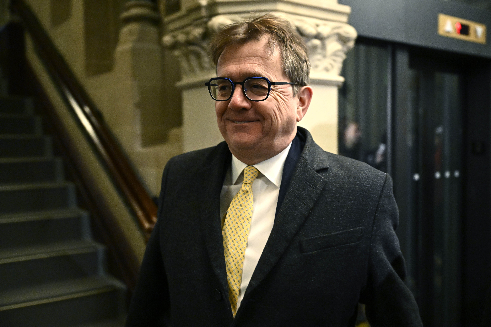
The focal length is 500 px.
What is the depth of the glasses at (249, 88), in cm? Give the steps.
Endpoints: (204, 84), (295, 84)
Physical size ≈ 17.8 cm
Size in pixels = 295 - 204 = 91 px
Distance = focal length × physical size / size in pixels = 500 × 17.8 / 91 = 97.8 cm
